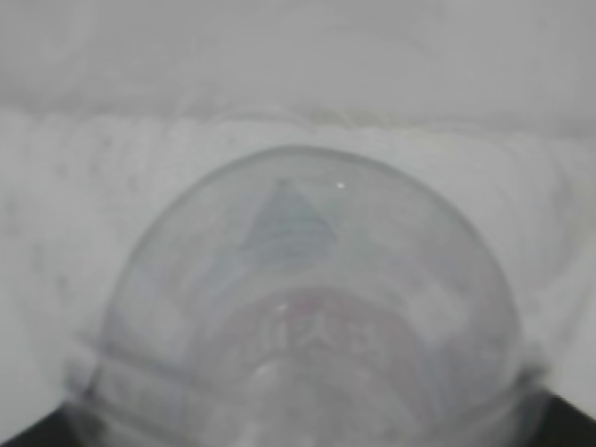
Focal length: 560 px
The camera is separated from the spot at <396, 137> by 0.353 m.
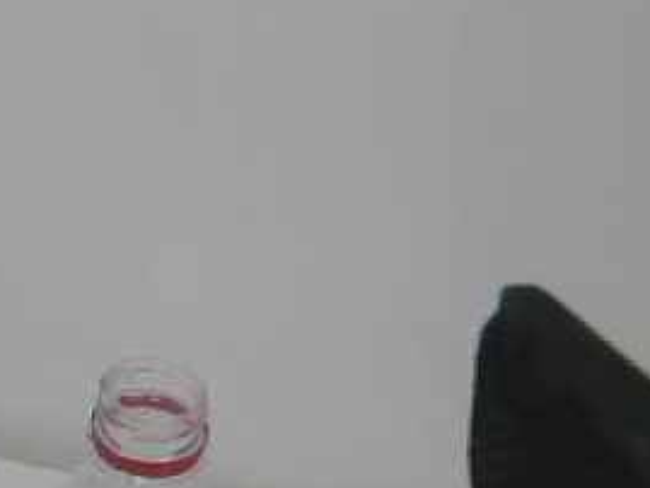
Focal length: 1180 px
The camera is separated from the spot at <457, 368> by 0.594 m.
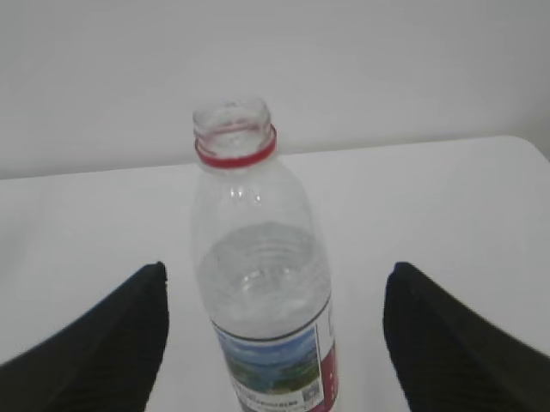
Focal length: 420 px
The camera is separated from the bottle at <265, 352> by 0.190 m.
